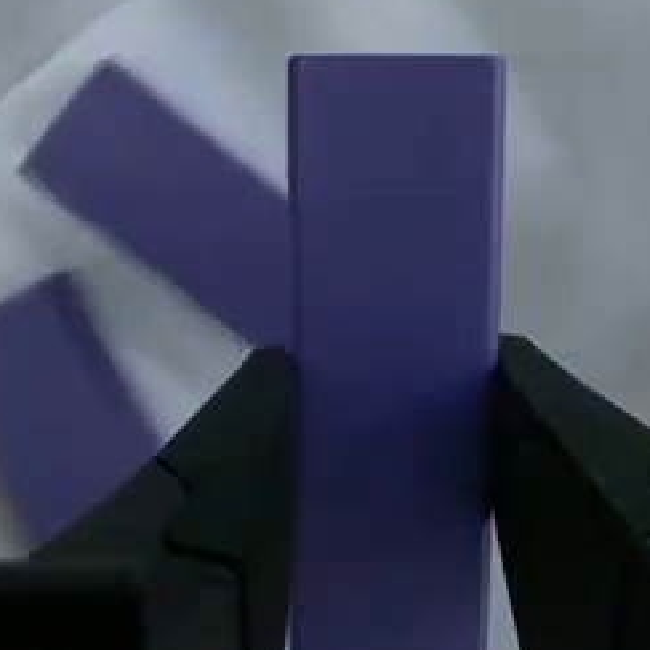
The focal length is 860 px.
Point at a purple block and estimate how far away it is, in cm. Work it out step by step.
Location: (395, 113)
Edges: (299, 371), (491, 371)
Apparent span = 491 - 299 = 192 px
Physical span ≈ 2.0 cm
Distance = focal length × physical span / apparent span = 860 × 2.0 / 192 = 9.0 cm
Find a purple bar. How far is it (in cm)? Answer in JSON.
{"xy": [22, 355], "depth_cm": 14.6}
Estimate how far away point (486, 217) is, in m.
0.09
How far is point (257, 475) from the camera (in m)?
0.07
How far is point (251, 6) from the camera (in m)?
0.15
